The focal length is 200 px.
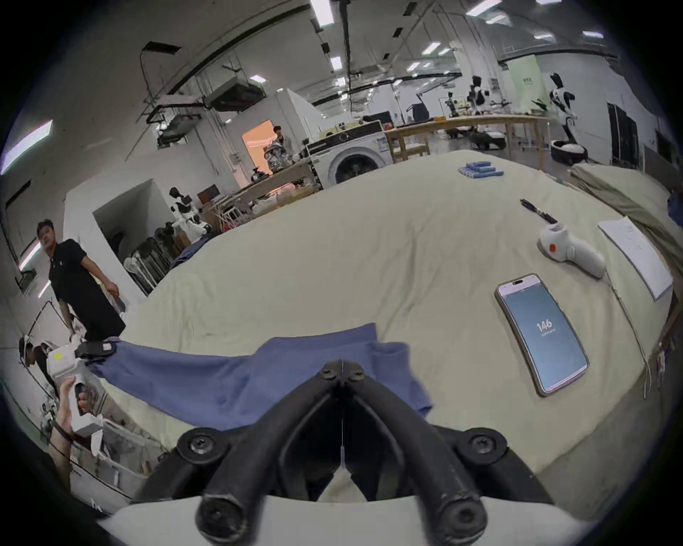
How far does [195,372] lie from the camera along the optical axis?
272mm

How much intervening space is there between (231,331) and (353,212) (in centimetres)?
47.0

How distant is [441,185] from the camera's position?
54.0 cm

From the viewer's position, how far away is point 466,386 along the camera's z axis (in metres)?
0.158

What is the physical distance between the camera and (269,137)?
5.317 m

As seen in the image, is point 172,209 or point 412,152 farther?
point 172,209

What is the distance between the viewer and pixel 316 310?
33.0cm

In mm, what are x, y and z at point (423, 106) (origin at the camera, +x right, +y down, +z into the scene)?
(821, -1665, 1456)

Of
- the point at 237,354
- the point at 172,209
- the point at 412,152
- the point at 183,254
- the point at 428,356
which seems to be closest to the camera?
the point at 428,356

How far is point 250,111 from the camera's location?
4612mm

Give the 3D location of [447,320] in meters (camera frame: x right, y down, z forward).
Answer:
(0.131, 0.059, 0.225)

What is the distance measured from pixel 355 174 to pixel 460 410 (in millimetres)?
1638

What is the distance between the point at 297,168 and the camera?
1.533 meters

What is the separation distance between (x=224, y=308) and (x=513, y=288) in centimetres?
57.2

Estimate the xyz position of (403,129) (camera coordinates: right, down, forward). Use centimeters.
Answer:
(47.1, -109.4, 124.8)

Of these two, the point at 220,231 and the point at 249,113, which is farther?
the point at 249,113

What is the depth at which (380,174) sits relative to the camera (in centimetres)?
88.0

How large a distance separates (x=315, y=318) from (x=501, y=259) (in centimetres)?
31.4

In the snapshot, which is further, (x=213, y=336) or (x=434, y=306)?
(x=213, y=336)

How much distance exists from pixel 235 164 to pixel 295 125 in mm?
2259

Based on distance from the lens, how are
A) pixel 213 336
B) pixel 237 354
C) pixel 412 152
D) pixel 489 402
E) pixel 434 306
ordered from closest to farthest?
pixel 489 402 < pixel 434 306 < pixel 237 354 < pixel 213 336 < pixel 412 152

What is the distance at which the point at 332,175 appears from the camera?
4.861ft

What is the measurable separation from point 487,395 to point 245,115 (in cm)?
757.5
